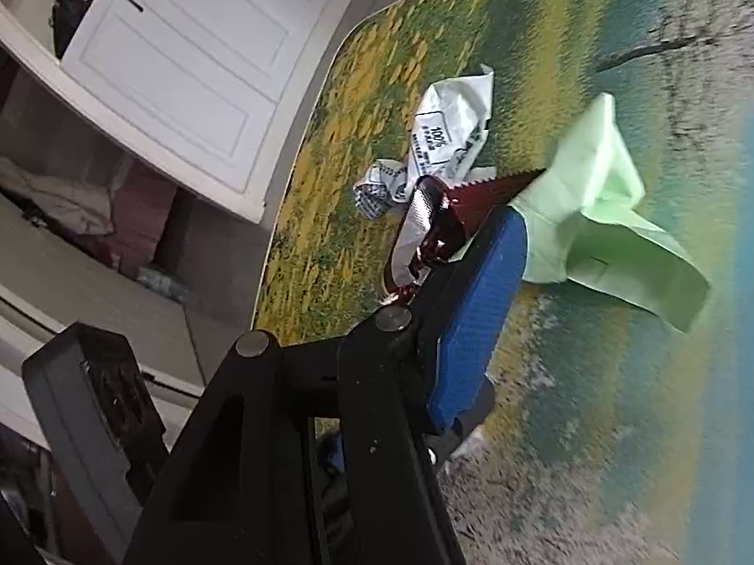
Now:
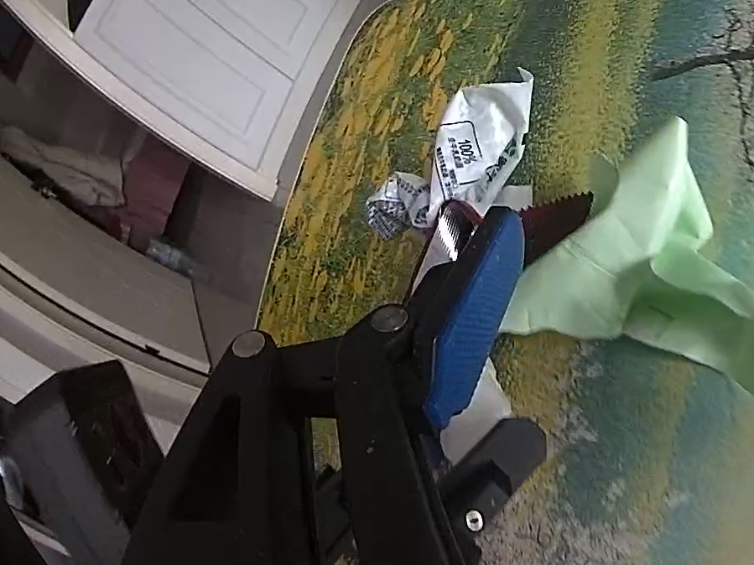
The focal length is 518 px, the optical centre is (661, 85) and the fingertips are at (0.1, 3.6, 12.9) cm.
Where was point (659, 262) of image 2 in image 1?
[590, 209]
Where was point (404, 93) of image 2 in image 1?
[385, 99]
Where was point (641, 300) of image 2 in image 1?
[581, 249]
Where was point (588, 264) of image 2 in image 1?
[532, 215]
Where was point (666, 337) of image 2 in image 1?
[604, 281]
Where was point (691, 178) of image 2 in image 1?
[620, 144]
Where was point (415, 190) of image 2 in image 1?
[395, 172]
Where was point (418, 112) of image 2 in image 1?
[397, 115]
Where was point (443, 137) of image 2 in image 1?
[418, 125]
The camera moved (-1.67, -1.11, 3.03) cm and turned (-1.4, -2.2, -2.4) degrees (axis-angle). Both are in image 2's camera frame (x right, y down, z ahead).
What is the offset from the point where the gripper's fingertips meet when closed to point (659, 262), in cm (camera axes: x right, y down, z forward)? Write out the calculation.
Match in image 1: (590, 209)
Lens distortion: small
Corrected for the turn = (590, 209) rotated by (1.4, 2.2, 2.4) degrees = (606, 193)
Shift in y = 193 - 262 = -69 px
Pixels from centre = 193 - 85 = 108 px
Depth = (focal length · move down - pixels from centre · move ahead) / shift = (518 · (-1.11) - 108 · 3.03) / (-69) = (-574.98 - 327.24) / (-69) = -902.22 / (-69) = 13.1 cm
Right of the camera ≈ 0.0 cm
Down from the camera ≈ 4.7 cm
Offset = (right, down, depth) - fingertips = (0.0, 4.7, 13.1) - (0.1, 3.6, 12.9) = (-0.1, 1.1, 0.2) cm
Would closing now pinch that exact spot? maybe
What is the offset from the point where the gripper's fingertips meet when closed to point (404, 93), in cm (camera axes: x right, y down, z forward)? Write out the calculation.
Match in image 1: (385, 99)
Lens distortion: large, but it mostly cancels out here
Corrected for the turn = (385, 99) rotated by (1.4, 2.2, 2.4) degrees = (410, 75)
Shift in y = 75 - 93 = -18 px
Pixels from centre = 75 - 85 = -10 px
Depth = (focal length · move down - pixels from centre · move ahead) / shift = (518 · (-1.11) - (-10) · 3.03) / (-18) = (-574.98 - (-30.3)) / (-18) = -544.68 / (-18) = 30.3 cm
Right of the camera ≈ -16.5 cm
Down from the camera ≈ 0.5 cm
Offset = (right, down, depth) - fingertips = (-16.5, 0.5, 30.3) - (0.1, 3.6, 12.9) = (-16.6, -3.1, 17.4) cm
Would closing now pinch that exact spot? no
